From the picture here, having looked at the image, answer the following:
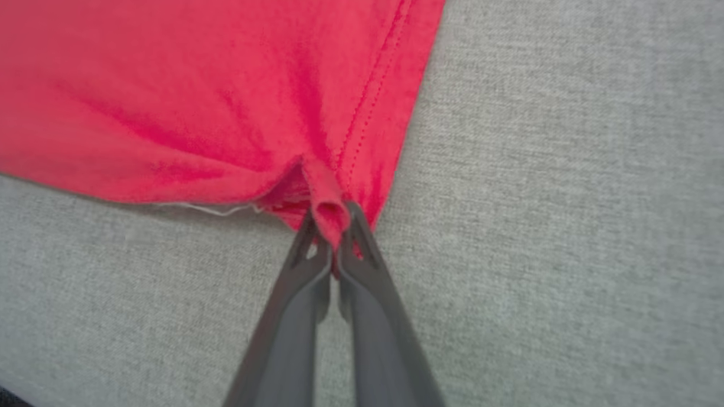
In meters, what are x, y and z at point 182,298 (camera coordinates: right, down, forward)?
(-0.066, 0.035, 0.133)

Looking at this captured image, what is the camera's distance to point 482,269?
120 mm

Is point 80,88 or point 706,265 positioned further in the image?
point 80,88

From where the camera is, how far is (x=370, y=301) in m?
0.07

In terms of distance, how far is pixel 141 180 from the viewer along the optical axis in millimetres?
135

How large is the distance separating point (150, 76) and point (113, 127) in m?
0.03

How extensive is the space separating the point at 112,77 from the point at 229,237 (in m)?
0.09

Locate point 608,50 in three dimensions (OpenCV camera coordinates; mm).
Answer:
(82, -51, 129)

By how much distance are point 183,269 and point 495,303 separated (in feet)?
0.35

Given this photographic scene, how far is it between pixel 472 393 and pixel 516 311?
0.03m

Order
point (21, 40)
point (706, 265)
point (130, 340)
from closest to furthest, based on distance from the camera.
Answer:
point (706, 265)
point (130, 340)
point (21, 40)

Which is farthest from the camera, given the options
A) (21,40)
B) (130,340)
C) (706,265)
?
(21,40)

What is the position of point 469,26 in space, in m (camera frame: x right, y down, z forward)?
(0.039, -0.065, 0.137)

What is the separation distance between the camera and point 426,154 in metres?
0.13

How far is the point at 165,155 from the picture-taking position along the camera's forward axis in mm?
133

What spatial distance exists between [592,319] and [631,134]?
58mm

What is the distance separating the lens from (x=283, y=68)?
0.448 ft

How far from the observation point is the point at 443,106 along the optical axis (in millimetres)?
132

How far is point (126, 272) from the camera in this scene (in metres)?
0.14

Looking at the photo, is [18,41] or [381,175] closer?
[381,175]

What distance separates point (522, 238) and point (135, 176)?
5.42 inches

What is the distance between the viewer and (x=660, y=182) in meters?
0.12

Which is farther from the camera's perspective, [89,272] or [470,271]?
[89,272]
